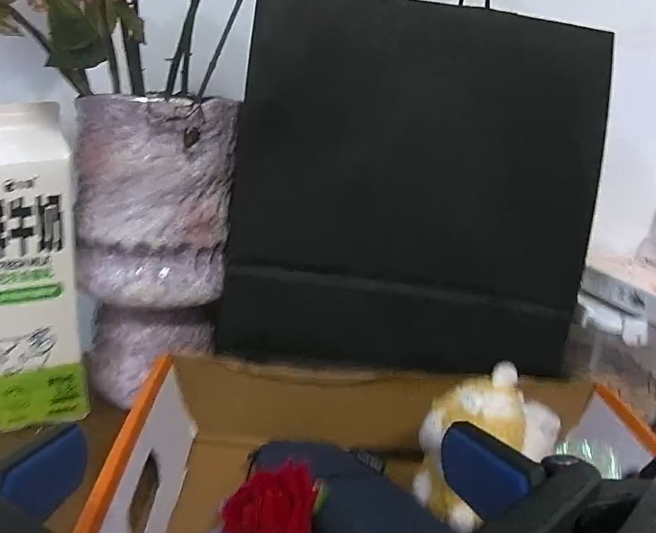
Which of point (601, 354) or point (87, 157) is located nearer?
point (87, 157)

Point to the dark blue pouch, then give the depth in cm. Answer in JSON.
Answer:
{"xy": [367, 502], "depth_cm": 26.9}

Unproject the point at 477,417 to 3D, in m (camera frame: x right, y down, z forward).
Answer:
(0.081, 0.079, 0.283)

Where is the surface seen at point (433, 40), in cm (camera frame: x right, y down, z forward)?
(7.3, -14.9, 34.5)

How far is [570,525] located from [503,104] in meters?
0.318

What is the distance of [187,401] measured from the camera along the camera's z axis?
372 mm

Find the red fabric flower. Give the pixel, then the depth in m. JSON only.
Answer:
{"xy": [273, 513], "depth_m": 0.251}

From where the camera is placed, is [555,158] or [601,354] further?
[601,354]

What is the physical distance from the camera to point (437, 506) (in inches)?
12.03

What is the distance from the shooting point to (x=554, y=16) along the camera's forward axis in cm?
43.5

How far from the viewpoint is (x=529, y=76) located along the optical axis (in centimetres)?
34.2

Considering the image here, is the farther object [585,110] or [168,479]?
[585,110]

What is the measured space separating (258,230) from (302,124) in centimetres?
7.8

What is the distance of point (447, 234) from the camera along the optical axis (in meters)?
0.375

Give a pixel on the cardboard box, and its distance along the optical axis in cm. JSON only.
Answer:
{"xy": [187, 435], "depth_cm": 36.3}

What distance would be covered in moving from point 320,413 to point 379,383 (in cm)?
4.6

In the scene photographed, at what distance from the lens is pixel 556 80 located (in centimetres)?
33.9

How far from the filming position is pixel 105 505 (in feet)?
0.707

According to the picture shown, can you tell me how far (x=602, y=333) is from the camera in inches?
14.93

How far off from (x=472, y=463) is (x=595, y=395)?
319 millimetres
